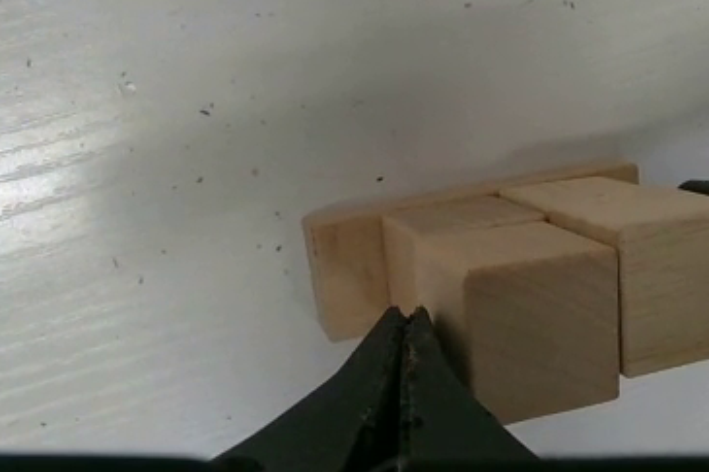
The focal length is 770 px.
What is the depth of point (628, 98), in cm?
21.6
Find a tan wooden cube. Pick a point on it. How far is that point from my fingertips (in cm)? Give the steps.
Where the fingertips would meet: at (402, 319), depth ≈ 14.9 cm
Tan wooden cube: at (521, 296), depth ≈ 13.3 cm
Forward = object depth − fingertip depth = 13.3 − 14.9 = -1.6 cm
Right of the fingertips ≈ 2.1 cm
Down from the fingertips ≈ -0.6 cm
Total distance = √(forward² + right² + down²) = √((-1.6)² + 2.1² + (-0.6)²) = 2.7 cm
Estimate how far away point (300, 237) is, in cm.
19.3
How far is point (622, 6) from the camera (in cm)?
21.0
